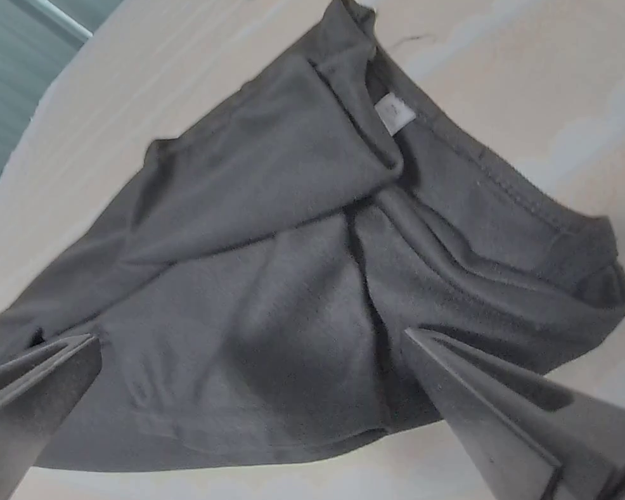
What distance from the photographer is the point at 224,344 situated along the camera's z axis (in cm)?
13.1

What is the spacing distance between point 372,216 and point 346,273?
0.024 meters

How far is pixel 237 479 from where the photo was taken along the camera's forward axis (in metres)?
0.113

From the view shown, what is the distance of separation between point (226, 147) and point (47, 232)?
0.313 metres

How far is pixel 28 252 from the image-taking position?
0.340 m

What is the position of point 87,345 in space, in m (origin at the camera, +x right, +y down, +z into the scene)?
(-0.062, 0.031, 0.081)

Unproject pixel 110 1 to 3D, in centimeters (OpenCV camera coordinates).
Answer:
(-89.4, -111.3, 102.5)

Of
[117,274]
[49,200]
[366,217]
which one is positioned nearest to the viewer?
[366,217]

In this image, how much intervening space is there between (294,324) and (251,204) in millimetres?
57

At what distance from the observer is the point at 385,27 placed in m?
0.161

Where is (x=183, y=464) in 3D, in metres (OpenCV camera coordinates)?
(-0.049, 0.094, 0.125)

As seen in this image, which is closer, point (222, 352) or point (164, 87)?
point (222, 352)

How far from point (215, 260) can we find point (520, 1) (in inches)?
7.81

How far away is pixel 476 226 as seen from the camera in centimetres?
11.3

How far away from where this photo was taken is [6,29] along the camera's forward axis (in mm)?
901

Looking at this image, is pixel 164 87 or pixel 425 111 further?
pixel 164 87

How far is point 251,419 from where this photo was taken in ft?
0.374

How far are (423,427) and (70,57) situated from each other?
6.335 ft

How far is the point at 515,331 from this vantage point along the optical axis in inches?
3.48

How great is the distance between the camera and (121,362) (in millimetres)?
154

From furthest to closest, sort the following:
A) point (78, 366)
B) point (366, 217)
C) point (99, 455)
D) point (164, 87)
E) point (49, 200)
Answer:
point (49, 200) → point (164, 87) → point (99, 455) → point (366, 217) → point (78, 366)

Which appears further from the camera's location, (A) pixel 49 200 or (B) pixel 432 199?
(A) pixel 49 200

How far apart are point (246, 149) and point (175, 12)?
38.9cm
